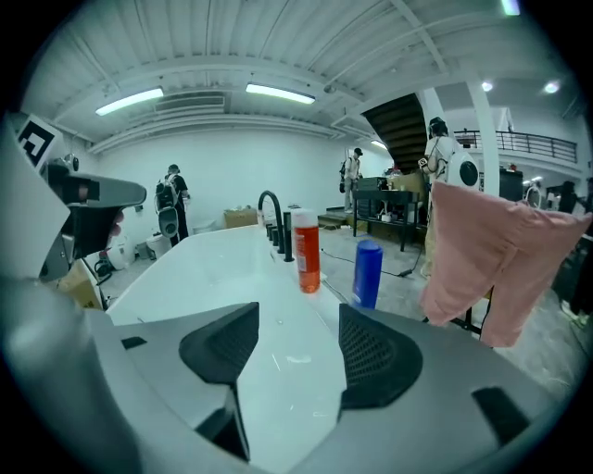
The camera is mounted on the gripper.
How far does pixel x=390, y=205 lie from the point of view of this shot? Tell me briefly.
Approximately 2.48 metres.
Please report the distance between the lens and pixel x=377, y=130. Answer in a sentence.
I'd estimate 2.87 metres.
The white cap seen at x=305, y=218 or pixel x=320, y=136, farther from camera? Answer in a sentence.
Pixel x=320, y=136 is deeper.
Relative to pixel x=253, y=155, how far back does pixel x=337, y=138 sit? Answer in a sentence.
Depth difference is 0.88 metres.
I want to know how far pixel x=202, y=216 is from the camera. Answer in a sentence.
I'd say 2.76 metres.
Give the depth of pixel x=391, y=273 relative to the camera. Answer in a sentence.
I'd estimate 1.35 metres.
